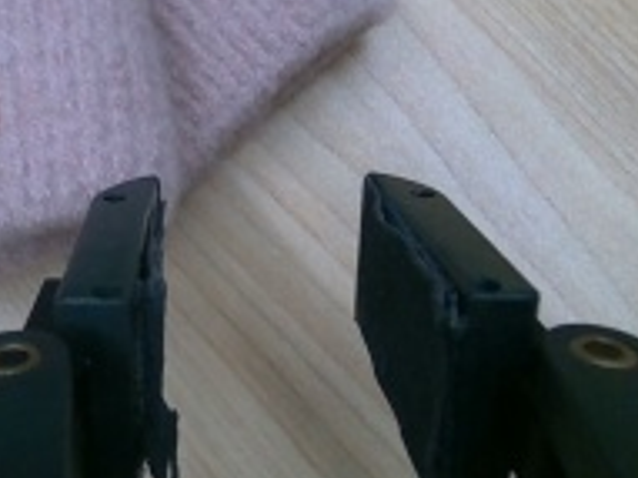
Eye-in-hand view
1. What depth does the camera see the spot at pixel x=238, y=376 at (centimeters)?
14.1 centimetres or so.
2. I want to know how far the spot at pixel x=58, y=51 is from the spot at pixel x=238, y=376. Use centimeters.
It comes to 6.9 centimetres.
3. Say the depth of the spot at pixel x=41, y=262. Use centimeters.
About 13.3 centimetres from the camera.
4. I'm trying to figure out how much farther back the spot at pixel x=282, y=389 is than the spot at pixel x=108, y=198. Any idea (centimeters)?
4.5 centimetres, approximately.
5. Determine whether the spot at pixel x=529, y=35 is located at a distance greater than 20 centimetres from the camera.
no
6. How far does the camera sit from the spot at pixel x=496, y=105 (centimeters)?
The camera is 15.6 centimetres from the spot at pixel x=496, y=105.
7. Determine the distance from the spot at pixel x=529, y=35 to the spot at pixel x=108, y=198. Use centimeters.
About 10.3 centimetres apart.
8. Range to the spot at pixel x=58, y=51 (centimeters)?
It's roughly 11.1 centimetres from the lens.
